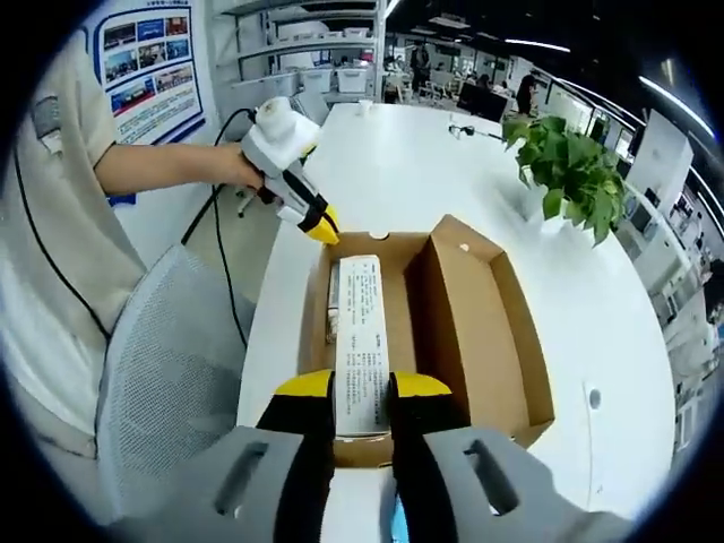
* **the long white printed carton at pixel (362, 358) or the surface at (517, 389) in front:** The long white printed carton at pixel (362, 358)
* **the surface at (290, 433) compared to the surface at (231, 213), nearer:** The surface at (290, 433)
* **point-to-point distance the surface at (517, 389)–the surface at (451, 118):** 55 in
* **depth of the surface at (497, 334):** 11 in
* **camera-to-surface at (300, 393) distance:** 3 in
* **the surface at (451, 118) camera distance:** 45 in
